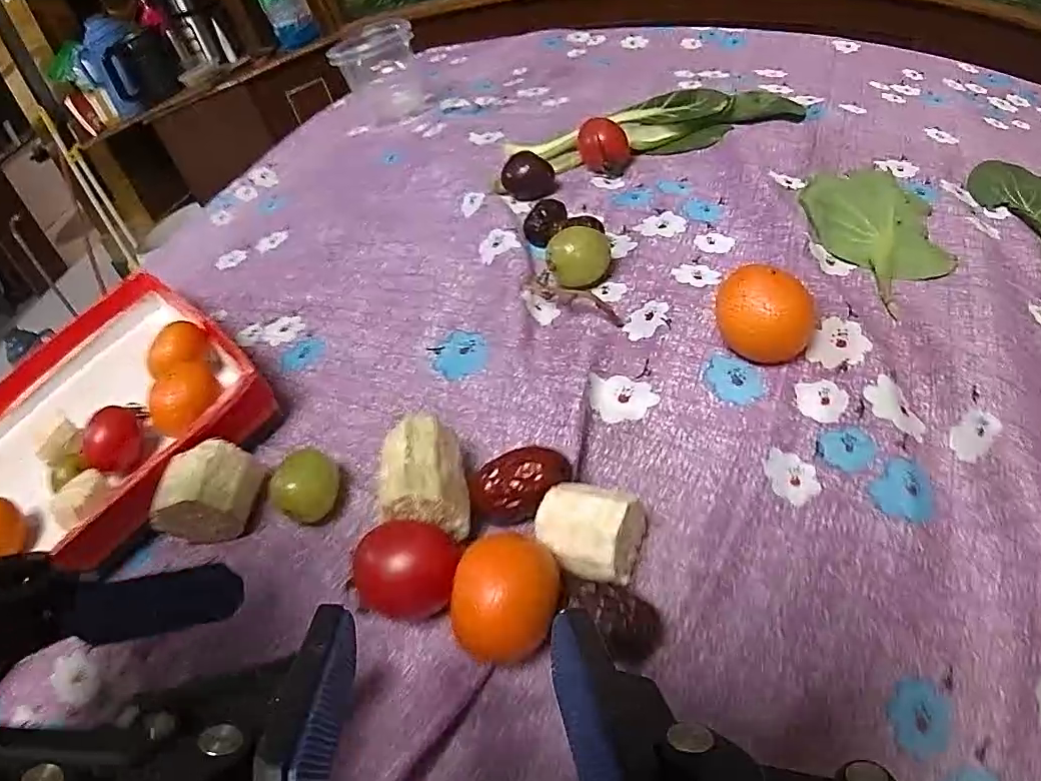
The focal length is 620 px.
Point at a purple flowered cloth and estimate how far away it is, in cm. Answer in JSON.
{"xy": [936, 545], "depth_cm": 13.7}
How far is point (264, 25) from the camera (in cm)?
122.7
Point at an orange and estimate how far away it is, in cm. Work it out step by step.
Location: (508, 581)
Opposite edges: (489, 662), (519, 533)
Span in the image = √((519 - 489)² + (662 - 533)²) = 132 px
Real span ≈ 3.3 cm
Depth = focal length · real span / span in the image = 620 · 3.3 / 132 = 15.5 cm
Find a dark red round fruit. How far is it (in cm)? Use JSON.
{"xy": [113, 437], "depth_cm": 24.9}
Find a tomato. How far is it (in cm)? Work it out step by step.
Location: (402, 568)
Opposite edges: (390, 616), (416, 520)
Span in the image = √((416 - 390)² + (616 - 520)²) = 99 px
Real span ≈ 2.7 cm
Depth = focal length · real span / span in the image = 620 · 2.7 / 99 = 16.9 cm
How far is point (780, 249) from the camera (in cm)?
22.8
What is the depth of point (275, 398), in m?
0.272
